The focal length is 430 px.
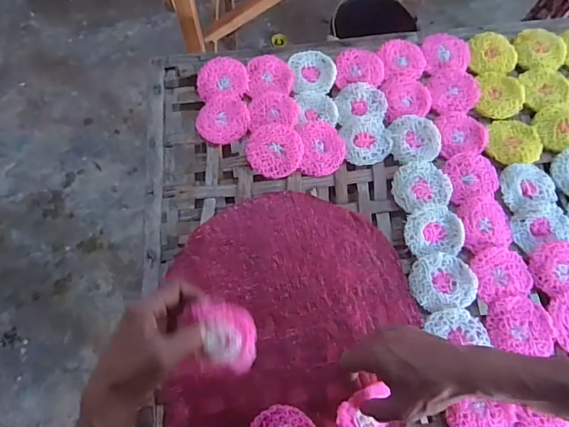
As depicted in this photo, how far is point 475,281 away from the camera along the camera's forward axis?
54.3 cm

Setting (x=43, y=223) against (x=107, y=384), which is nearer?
(x=107, y=384)

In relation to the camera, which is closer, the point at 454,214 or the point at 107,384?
the point at 107,384

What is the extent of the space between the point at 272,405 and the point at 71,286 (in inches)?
46.43

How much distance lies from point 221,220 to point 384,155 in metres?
0.247

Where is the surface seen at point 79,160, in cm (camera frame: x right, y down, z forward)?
(-73.1, -18.8, 153.9)

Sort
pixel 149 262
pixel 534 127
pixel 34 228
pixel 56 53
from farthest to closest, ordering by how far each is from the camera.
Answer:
pixel 56 53 → pixel 34 228 → pixel 534 127 → pixel 149 262

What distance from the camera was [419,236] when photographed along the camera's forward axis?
566 millimetres

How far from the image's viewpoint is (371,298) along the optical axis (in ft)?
1.783

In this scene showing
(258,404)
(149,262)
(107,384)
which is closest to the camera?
(107,384)

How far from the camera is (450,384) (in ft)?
1.283

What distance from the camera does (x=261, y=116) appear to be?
630 millimetres

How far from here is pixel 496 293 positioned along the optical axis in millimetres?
541

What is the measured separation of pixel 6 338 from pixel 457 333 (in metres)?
1.440

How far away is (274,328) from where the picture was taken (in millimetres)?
529

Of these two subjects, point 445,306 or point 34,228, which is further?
point 34,228

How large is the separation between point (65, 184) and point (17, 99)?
443 millimetres

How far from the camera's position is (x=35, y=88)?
1715mm

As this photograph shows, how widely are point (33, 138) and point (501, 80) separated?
1.572m

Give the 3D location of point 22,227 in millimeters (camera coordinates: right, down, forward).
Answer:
(-892, 48, 1468)

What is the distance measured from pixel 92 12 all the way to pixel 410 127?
1.722 metres

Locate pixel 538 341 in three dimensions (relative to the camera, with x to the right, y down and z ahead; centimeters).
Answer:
(30.4, 15.4, 52.3)

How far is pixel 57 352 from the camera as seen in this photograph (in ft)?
4.585
